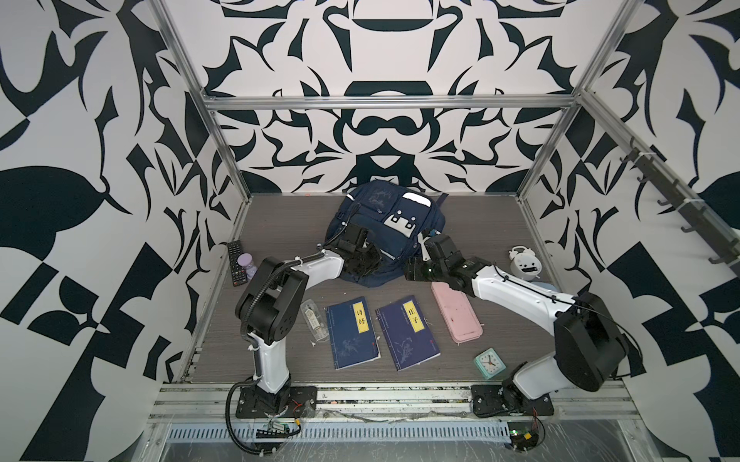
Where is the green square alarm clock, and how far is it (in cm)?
(489, 362), 80.4 cm
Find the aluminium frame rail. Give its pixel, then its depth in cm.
(180, 402), 76.8 cm
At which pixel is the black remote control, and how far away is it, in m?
(234, 247), 1.040 m
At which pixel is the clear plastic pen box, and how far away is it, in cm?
(318, 328), 86.6 cm
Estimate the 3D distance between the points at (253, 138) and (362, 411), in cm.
95.4
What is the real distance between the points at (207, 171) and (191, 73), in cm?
30.1
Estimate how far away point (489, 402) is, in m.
0.754
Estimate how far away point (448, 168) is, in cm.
119.4
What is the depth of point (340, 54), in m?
0.852
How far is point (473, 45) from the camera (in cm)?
84.0
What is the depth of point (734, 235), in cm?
54.3
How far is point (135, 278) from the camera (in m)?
0.685
